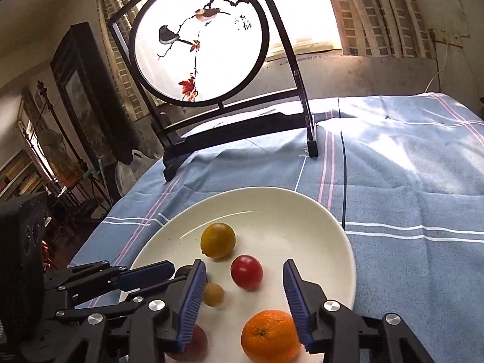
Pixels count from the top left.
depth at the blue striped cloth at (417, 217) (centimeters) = 18.7
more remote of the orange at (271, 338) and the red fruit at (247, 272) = red fruit
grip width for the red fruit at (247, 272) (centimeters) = 3.2
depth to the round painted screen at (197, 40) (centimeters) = 31.8
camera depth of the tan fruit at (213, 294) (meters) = 0.192
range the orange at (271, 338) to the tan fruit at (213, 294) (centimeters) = 8.2
